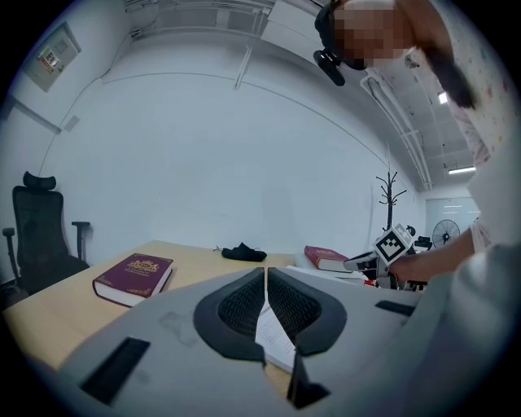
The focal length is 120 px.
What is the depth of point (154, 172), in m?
0.605
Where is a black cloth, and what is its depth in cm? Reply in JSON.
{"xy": [241, 252], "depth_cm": 67.5}
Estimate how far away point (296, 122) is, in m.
0.929
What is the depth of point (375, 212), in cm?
129.9
